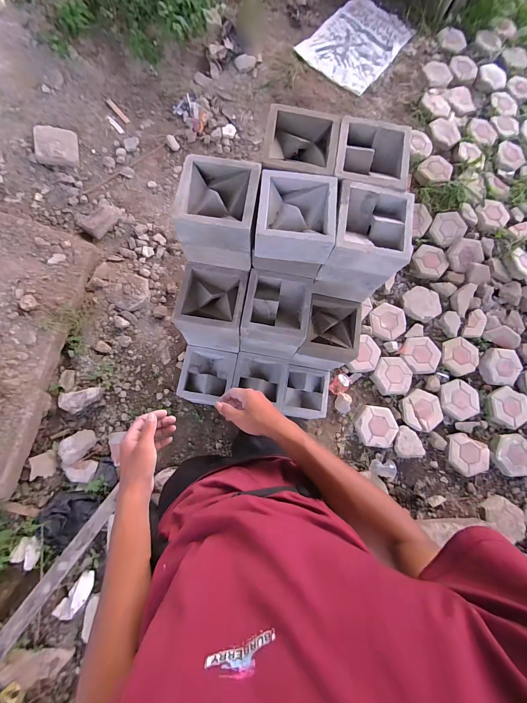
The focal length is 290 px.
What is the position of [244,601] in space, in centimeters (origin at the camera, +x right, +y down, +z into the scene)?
(-1.5, 19.7, 22.9)

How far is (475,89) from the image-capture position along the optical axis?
1.90m

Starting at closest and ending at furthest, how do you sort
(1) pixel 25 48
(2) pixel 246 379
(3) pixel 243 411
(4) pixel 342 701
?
(4) pixel 342 701
(3) pixel 243 411
(2) pixel 246 379
(1) pixel 25 48

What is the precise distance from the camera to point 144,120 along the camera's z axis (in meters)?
1.83

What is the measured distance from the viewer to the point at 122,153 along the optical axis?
1770 millimetres

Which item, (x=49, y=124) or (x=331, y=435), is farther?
(x=49, y=124)

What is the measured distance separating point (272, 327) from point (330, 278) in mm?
236

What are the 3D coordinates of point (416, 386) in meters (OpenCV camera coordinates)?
(0.855, 0.197, 1.617)

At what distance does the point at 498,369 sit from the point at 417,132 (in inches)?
59.09

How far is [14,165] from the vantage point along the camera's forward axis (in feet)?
5.29

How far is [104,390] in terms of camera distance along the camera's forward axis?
4.654 ft

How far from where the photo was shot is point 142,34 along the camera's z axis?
68.95 inches

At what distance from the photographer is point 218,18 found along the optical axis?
181.1 centimetres

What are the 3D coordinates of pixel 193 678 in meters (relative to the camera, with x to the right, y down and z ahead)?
(-0.044, 0.206, 0.182)

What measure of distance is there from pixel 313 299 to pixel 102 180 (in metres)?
1.57

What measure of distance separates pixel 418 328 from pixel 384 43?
200.3 centimetres

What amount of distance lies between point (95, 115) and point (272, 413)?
2261mm

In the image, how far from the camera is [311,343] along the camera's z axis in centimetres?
101.8

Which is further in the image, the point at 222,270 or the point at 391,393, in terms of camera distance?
the point at 391,393

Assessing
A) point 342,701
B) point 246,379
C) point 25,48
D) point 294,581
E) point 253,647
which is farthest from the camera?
point 25,48

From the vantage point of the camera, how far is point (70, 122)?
173.0cm

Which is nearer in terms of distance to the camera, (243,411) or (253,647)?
(253,647)

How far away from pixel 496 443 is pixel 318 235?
5.050 feet
